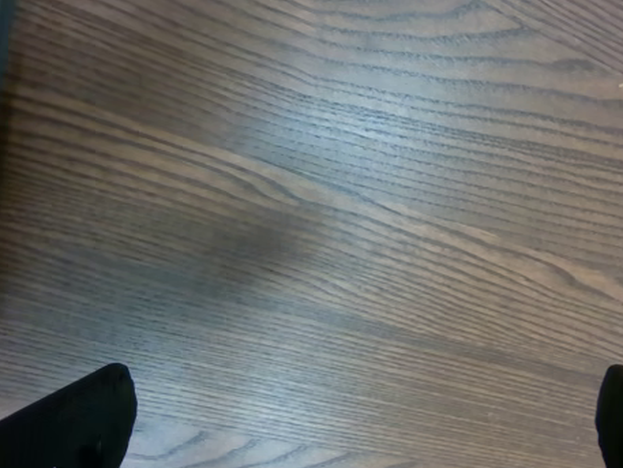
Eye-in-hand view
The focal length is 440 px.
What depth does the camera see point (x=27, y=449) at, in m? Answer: Around 0.070 metres.
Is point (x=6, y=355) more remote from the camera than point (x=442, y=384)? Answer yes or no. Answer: No.
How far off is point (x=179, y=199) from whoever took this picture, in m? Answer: About 0.238 metres from the camera.
